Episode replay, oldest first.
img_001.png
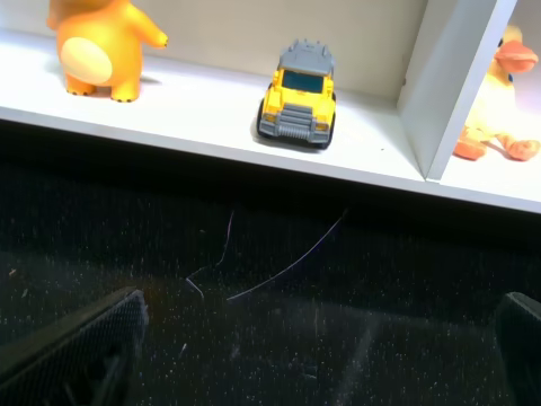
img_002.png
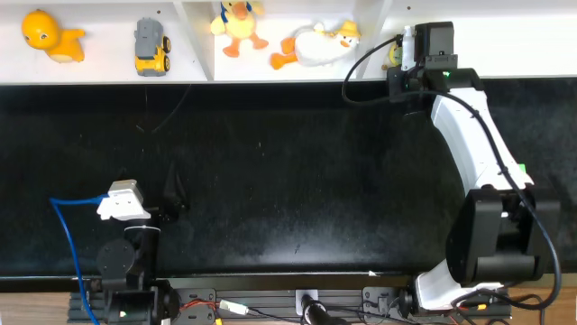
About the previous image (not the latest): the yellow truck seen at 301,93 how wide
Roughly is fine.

approximately 5 cm

